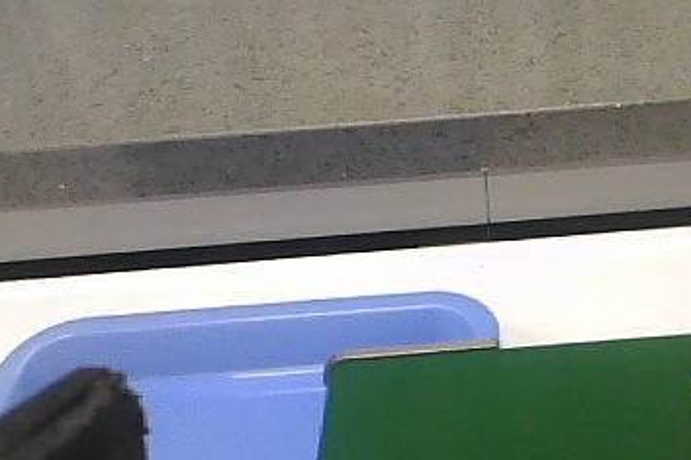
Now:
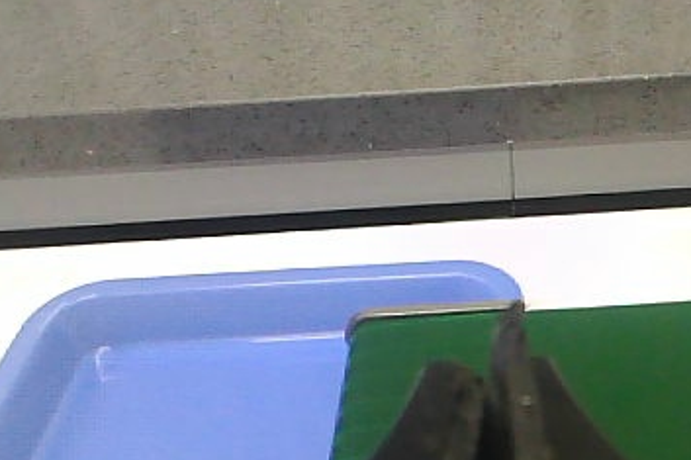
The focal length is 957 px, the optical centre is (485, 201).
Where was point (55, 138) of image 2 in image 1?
[27, 173]
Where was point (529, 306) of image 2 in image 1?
[500, 341]
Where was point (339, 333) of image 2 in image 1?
[320, 370]
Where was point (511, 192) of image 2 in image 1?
[488, 217]
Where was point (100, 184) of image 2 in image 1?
[74, 218]
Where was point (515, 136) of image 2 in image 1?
[490, 163]
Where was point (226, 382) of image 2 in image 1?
[205, 421]
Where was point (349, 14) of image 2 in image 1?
[322, 39]
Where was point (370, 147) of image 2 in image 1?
[346, 177]
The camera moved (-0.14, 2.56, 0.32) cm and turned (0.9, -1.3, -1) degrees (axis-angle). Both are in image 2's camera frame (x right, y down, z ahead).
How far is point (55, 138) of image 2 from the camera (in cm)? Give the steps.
In image 1: (27, 173)
Lens distortion: small
Corrected for the turn = (27, 173) rotated by (-0.9, 1.3, 1) degrees = (54, 181)
Parallax in y = 181 − 138 = 43 px
Pixels from centre = 181 − 201 = -20 px
Depth = (focal length × move down − pixels from centre × move ahead) / parallax = (957 × 2.56 − (-20) × 0.32) / 43 = (2449.92 − (-6.4)) / 43 = 2456.32 / 43 = 57.1 cm
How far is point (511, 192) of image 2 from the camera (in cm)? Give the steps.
In image 1: (488, 217)
Lens distortion: small
Corrected for the turn = (488, 217) rotated by (-0.9, 1.3, 1) degrees = (509, 232)
Parallax in y = 232 − 192 = 40 px
Pixels from centre = 232 − 201 = 31 px
Depth = (focal length × move down − pixels from centre × move ahead) / parallax = (957 × 2.56 − 31 × 0.32) / 40 = (2449.92 − 9.92) / 40 = 2440 / 40 = 61.0 cm
